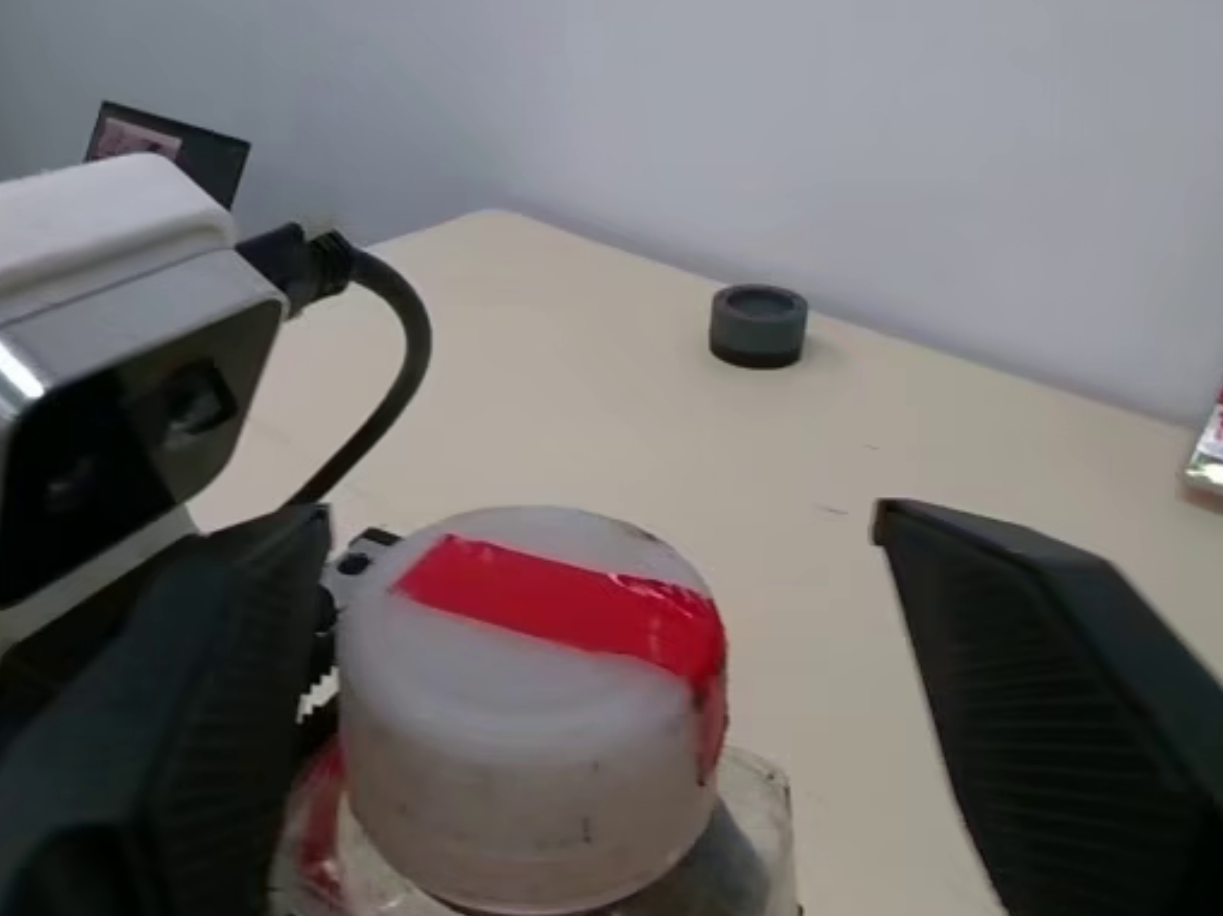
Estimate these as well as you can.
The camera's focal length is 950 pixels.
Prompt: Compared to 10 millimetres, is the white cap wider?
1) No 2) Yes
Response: 2)

